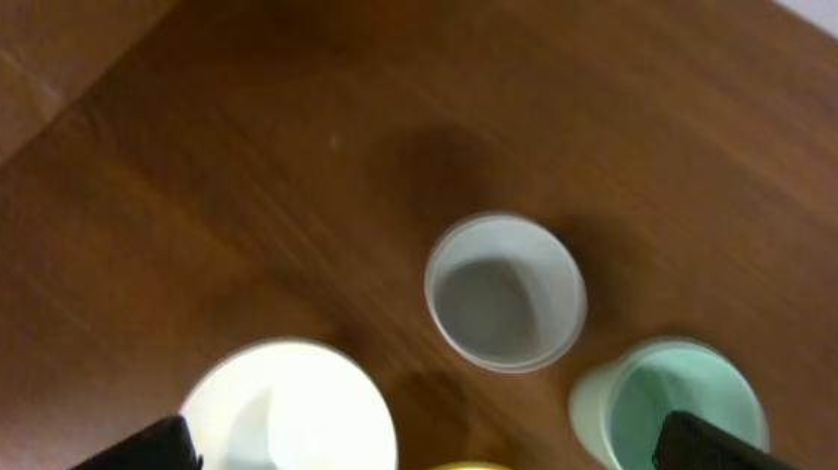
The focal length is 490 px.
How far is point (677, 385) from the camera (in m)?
0.276
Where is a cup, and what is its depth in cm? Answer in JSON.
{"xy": [505, 289], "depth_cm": 32.6}
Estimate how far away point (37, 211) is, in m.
0.326
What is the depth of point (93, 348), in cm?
30.6
